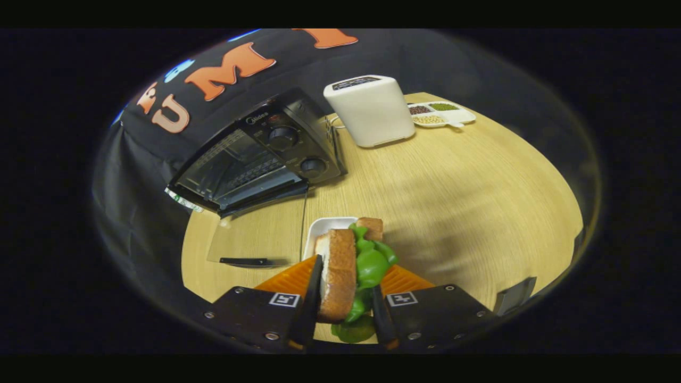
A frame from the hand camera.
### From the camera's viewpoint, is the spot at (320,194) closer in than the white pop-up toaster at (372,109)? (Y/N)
N

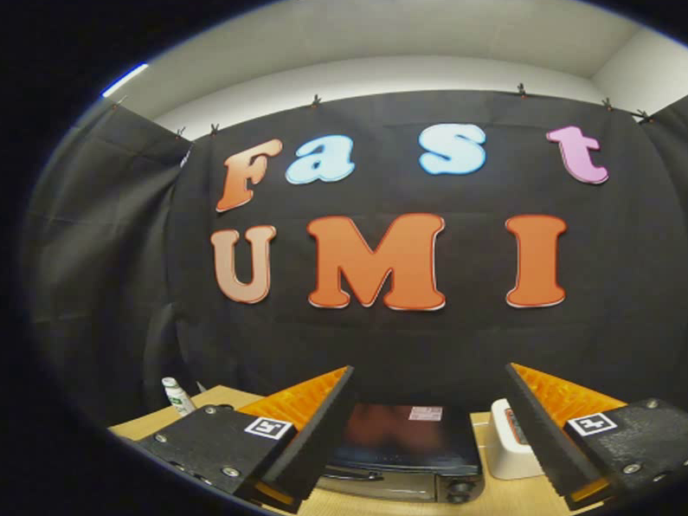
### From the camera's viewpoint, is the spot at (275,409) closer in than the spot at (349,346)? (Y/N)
Y

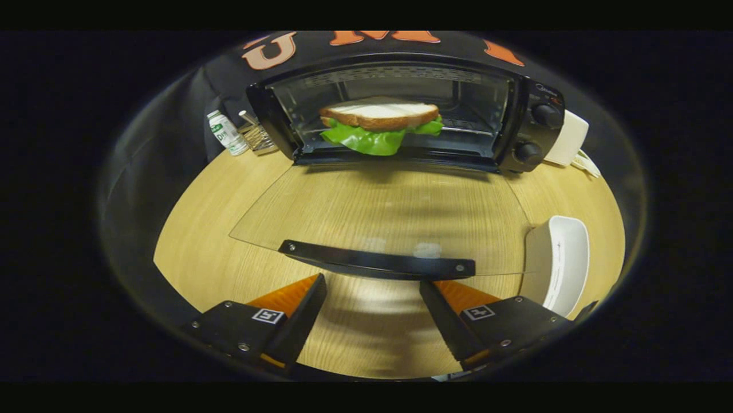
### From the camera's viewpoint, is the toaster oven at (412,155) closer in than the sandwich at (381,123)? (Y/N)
N

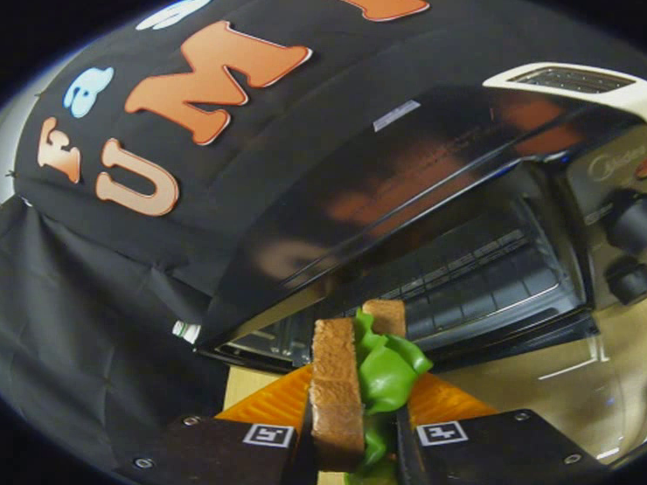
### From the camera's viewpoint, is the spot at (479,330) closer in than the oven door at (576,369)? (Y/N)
N

